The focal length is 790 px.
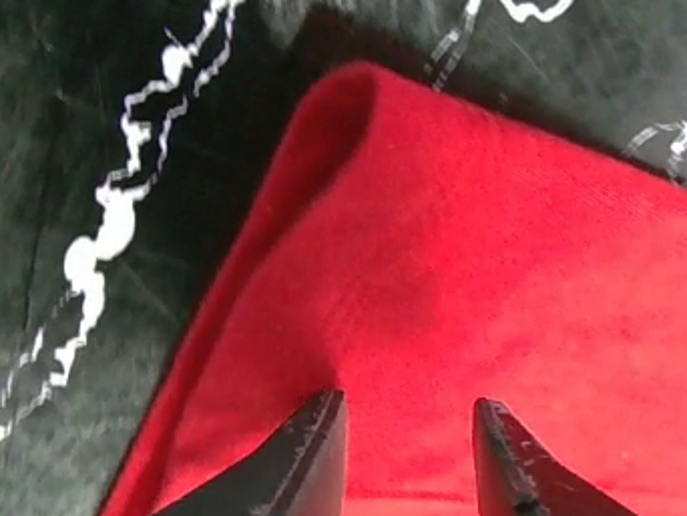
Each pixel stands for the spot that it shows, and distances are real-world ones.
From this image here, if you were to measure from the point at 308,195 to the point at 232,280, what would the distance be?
20 millimetres

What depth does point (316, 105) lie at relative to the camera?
4.88 inches

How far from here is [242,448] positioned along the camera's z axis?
0.15 m

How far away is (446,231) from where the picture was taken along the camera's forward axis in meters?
0.14

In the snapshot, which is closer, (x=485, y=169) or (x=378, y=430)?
(x=485, y=169)

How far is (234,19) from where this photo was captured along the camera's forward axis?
0.11 metres

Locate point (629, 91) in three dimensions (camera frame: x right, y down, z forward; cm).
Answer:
(5.4, -3.2, 14.6)

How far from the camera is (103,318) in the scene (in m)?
0.13

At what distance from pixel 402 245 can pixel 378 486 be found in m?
0.06

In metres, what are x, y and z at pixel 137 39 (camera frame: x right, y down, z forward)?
(-0.028, -0.029, 0.111)

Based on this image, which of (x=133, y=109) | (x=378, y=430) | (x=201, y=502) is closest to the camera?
(x=201, y=502)

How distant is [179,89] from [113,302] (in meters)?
0.04

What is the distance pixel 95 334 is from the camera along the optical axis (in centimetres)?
13.3

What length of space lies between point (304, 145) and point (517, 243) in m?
0.05

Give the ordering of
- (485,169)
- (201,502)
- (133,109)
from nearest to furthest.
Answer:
(201,502) < (133,109) < (485,169)

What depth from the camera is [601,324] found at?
17.4 centimetres

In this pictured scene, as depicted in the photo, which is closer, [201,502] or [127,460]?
[201,502]

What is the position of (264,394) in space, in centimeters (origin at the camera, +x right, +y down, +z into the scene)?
(-1.5, 2.6, 14.9)

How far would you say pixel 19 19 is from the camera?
0.10 metres

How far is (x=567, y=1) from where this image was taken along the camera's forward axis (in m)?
0.13

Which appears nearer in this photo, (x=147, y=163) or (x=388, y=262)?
(x=147, y=163)

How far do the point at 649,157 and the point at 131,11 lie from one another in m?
0.10

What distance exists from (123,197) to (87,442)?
0.163 feet
